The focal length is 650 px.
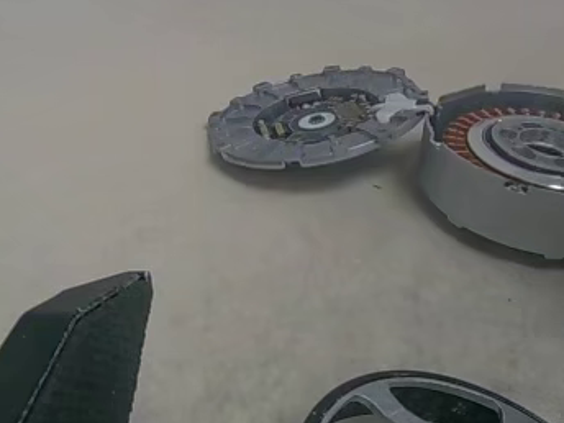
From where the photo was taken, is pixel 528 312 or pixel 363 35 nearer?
pixel 528 312

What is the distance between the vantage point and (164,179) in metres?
0.236

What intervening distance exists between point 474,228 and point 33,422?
0.181 metres

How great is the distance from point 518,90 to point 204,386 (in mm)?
190

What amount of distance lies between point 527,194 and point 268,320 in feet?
0.310

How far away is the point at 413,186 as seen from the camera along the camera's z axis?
24.2 cm

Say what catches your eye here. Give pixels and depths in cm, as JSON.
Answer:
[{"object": "lid", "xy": [313, 120], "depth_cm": 27.3}]

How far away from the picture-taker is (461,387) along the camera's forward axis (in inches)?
5.60

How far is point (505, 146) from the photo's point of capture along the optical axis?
0.785ft

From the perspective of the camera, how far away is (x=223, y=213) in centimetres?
22.1

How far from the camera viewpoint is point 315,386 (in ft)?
0.534

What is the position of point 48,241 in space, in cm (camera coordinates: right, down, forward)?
(-7.2, 1.0, 20.4)

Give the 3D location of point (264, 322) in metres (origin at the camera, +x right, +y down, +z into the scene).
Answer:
(-0.005, 0.031, 0.180)

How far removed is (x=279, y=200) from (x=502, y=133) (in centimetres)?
9.1

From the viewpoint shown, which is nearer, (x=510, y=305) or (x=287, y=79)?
(x=510, y=305)

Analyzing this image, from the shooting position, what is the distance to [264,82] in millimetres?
302

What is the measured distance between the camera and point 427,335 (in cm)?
18.1
